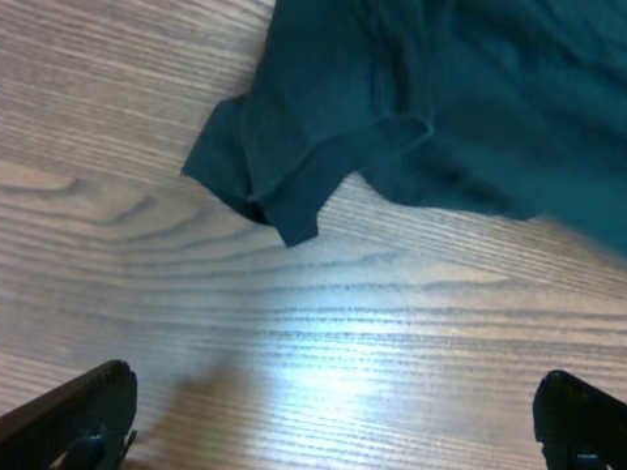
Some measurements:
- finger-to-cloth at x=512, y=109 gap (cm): 18.7
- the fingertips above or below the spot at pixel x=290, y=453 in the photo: above
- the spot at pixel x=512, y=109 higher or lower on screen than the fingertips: higher
